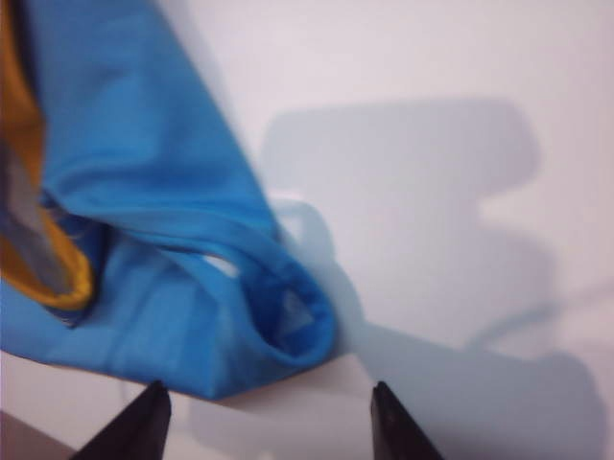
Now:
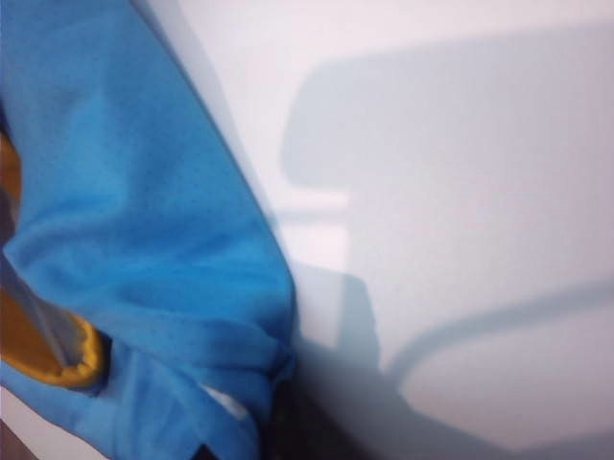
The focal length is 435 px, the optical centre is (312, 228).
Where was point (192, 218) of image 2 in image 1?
[202, 170]
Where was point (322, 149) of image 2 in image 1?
[306, 124]
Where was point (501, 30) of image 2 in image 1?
[424, 56]
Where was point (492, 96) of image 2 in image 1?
[417, 95]
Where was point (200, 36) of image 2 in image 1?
[208, 37]
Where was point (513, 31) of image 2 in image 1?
[430, 58]
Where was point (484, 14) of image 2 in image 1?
[414, 46]
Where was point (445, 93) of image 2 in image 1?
[390, 91]
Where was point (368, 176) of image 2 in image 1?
[338, 143]
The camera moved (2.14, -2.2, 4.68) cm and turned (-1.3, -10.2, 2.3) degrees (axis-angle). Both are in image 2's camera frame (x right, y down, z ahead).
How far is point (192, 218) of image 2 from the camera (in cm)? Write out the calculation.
Same point in image 1: (202, 170)
Lens distortion: small
With the camera's turn undone = (202, 170) rotated by (1.3, 10.2, -2.3) degrees = (279, 165)
Shift in x = 279 − 192 = 87 px
Pixels from centre = 279 − 312 = -33 px
Depth = (focal length × move right − pixels from centre × move ahead) / shift = (435 × 2.14 − (-33) × 4.68) / 87 = (930.9 − (-154.44)) / 87 = 1085.34 / 87 = 12.5 cm
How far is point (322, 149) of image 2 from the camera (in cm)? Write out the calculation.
Same point in image 1: (306, 124)
Lens distortion: small
With the camera's turn undone = (306, 124) rotated by (1.3, 10.2, -2.3) degrees = (380, 111)
Shift in x = 380 − 322 = 58 px
Pixels from centre = 380 − 312 = 68 px
Depth = (focal length × move right − pixels from centre × move ahead) / shift = (435 × 2.14 − 68 × 4.68) / 58 = (930.9 − 318.24) / 58 = 612.66 / 58 = 10.6 cm
